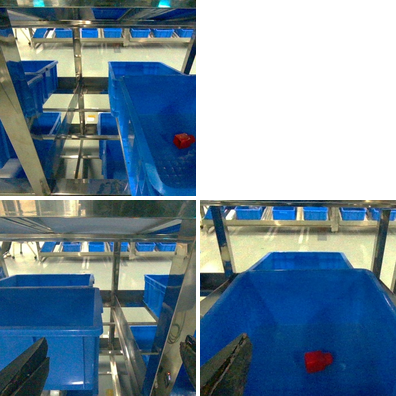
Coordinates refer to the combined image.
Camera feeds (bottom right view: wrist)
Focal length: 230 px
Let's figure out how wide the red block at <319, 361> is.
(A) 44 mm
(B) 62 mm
A
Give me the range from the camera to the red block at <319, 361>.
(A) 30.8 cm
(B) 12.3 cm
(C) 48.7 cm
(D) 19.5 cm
C
